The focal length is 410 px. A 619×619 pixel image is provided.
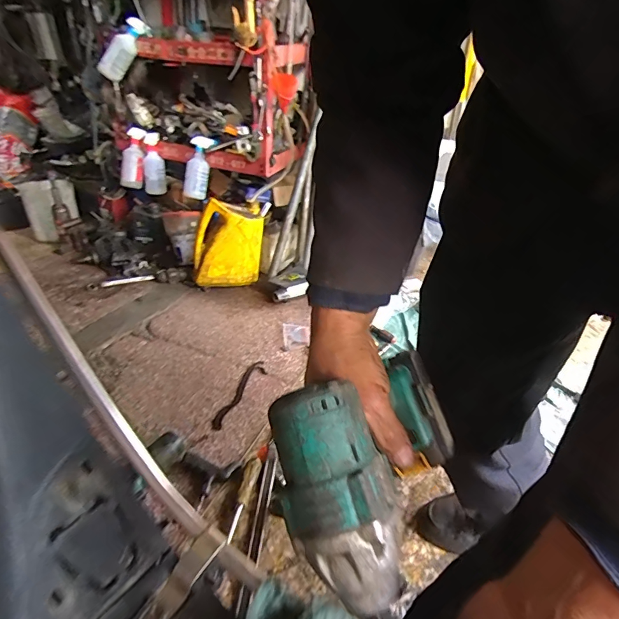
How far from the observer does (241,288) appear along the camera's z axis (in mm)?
1509

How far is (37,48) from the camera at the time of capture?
2013 mm

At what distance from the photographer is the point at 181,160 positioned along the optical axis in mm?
1695

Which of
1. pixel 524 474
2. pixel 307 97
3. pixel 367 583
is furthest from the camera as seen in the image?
pixel 307 97

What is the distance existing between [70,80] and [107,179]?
0.834 metres

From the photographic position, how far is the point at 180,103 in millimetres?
1630

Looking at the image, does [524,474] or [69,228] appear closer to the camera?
[524,474]

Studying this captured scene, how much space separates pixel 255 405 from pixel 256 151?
98.1 cm

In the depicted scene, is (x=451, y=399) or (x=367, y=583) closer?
(x=367, y=583)

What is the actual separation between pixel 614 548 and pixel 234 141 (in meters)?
1.592

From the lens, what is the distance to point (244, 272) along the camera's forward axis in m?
1.504

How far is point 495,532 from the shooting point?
0.422 meters

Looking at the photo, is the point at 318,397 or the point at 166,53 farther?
the point at 166,53

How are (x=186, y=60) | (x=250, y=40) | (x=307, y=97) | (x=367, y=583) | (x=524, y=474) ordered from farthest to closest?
1. (x=307, y=97)
2. (x=186, y=60)
3. (x=250, y=40)
4. (x=524, y=474)
5. (x=367, y=583)

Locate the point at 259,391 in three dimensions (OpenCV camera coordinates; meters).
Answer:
(-0.126, 0.210, 1.051)

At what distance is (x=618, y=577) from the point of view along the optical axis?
17.1 centimetres

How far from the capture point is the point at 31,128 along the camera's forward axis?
2.301 m

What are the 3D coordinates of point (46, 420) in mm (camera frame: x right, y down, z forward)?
(-271, 115, 437)

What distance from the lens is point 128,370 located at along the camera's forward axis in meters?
1.094

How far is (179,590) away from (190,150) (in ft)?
5.274

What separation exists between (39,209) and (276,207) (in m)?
0.974

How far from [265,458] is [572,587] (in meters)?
0.725

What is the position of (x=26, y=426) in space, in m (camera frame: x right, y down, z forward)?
(-0.283, 0.117, 0.424)
